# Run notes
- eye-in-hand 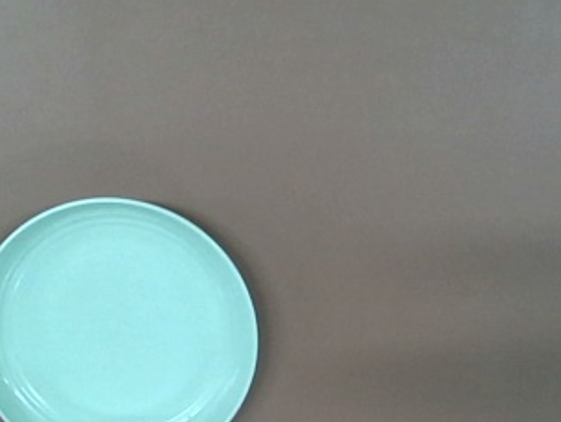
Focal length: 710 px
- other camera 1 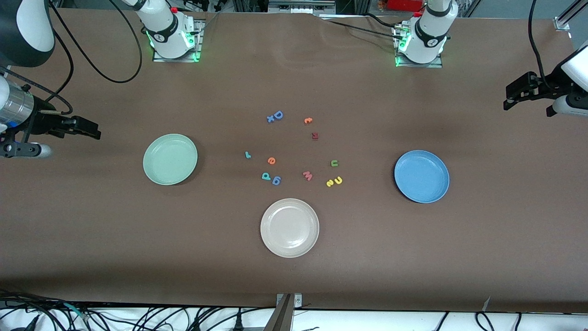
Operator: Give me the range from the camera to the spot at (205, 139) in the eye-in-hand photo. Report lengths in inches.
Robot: It's about 19.1 inches away.
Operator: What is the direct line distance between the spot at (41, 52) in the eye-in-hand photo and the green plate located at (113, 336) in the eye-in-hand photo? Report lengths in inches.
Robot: About 7.8 inches.
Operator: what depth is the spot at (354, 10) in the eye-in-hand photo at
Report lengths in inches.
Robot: Looks like 18.9 inches.
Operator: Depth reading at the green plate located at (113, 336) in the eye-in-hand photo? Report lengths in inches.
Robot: It's roughly 19.5 inches from the lens.
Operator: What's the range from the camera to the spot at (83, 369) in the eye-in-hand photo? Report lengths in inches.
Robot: Around 19.6 inches.
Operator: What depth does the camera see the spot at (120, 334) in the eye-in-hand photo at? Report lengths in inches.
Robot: Roughly 19.5 inches from the viewpoint.
